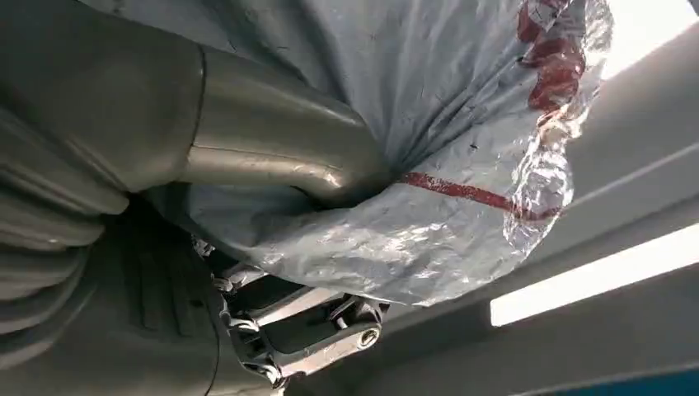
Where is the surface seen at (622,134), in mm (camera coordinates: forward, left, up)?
(2268, -1749, 420)

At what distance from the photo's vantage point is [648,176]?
229.5cm

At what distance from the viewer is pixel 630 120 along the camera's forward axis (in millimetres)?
2213

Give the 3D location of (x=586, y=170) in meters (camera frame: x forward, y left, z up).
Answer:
(2.465, -1.644, 0.208)

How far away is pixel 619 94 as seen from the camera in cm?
218.2

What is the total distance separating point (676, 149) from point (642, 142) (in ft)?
0.58

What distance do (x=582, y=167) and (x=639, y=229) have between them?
53.8 cm

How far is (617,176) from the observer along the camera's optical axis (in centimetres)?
238.8

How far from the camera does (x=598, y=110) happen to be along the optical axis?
89.56 inches

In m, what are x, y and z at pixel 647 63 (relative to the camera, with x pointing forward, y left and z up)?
(2.043, -1.718, 0.788)

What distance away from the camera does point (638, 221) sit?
7.905 ft

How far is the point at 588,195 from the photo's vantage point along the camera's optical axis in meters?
2.51

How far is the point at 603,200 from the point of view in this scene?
2.47 m

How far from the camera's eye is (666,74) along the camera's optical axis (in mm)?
2025
